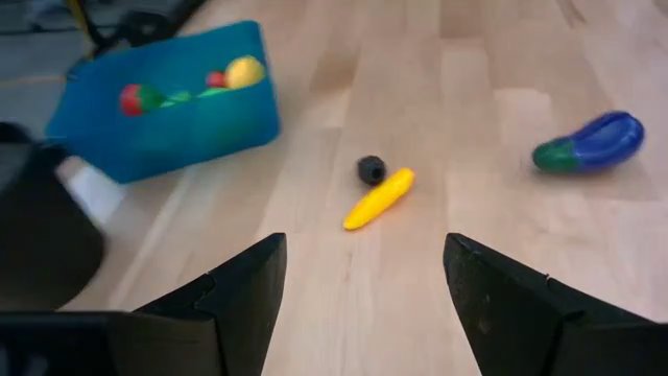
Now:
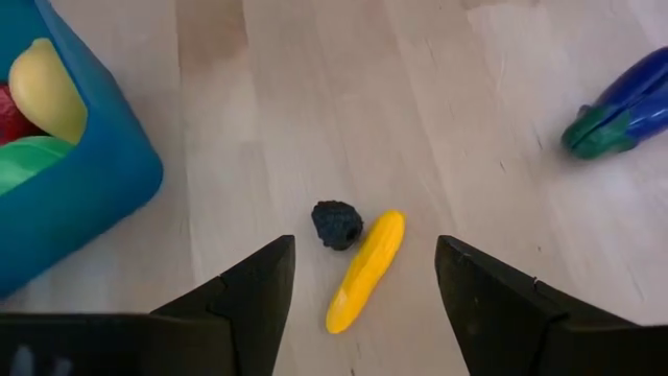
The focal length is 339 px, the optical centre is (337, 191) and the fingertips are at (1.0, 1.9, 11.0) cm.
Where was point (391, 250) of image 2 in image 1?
[402, 189]
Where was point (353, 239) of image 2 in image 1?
[378, 179]
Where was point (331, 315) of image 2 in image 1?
[349, 218]
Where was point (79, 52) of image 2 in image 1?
[268, 66]
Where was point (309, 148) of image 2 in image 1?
[368, 134]
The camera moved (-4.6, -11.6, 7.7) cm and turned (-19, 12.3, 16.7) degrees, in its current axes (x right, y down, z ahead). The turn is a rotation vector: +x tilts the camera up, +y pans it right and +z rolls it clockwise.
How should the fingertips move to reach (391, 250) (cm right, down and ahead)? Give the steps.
Match in image 1: (402, 189)
Lens distortion: small
Without the rotation = (402, 189) rotated by (19, -12.3, -16.7) degrees = (310, 65)
Disparity in y = 65 - 250 = -185 px
Pixels from centre = 65 - 191 = -126 px
Depth = (focal length * move down - pixels from centre * move ahead) / disparity = (339 * (-11.6) - (-126) * 7.7) / (-185) = (-3932.4 - (-970.2)) / (-185) = -2962.2 / (-185) = 16.0 cm
Right of the camera = (x - centre x) * depth / focal length = (391 - 337) * 16.0 / 339 = 2.5 cm
Down from the camera = (y - centre y) * depth / focal length = (250 - 191) * 16.0 / 339 = 2.8 cm
Offset = (right, down, depth) - fingertips = (2.5, 2.8, 16.0) - (1.0, 1.9, 11.0) = (1.5, 0.9, 5.0) cm
Between the fingers? no
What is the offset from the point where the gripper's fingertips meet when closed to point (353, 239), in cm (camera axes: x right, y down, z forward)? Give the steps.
Match in image 1: (378, 179)
Lens distortion: small
Without the rotation = (378, 179) rotated by (19, -12.3, -16.7) degrees = (283, 61)
Disparity in y = 61 - 239 = -178 px
Pixels from centre = 61 - 191 = -130 px
Depth = (focal length * move down - pixels from centre * move ahead) / disparity = (339 * (-11.6) - (-130) * 7.7) / (-178) = (-3932.4 - (-1001)) / (-178) = -2931.4 / (-178) = 16.5 cm
Right of the camera = (x - centre x) * depth / focal length = (353 - 337) * 16.5 / 339 = 0.8 cm
Down from the camera = (y - centre y) * depth / focal length = (239 - 191) * 16.5 / 339 = 2.3 cm
Offset = (right, down, depth) - fingertips = (0.8, 2.3, 16.5) - (1.0, 1.9, 11.0) = (-0.2, 0.4, 5.5) cm
Between the fingers? no
